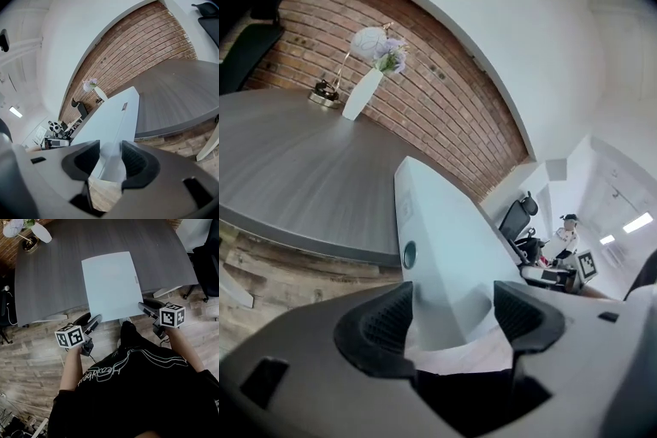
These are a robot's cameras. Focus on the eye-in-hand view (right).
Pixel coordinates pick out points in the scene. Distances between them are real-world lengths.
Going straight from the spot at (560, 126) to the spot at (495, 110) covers 0.705m.
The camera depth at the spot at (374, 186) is 0.227m.
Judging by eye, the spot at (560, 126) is 0.716m from the camera.
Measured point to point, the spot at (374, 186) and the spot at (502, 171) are 1.283m apart.
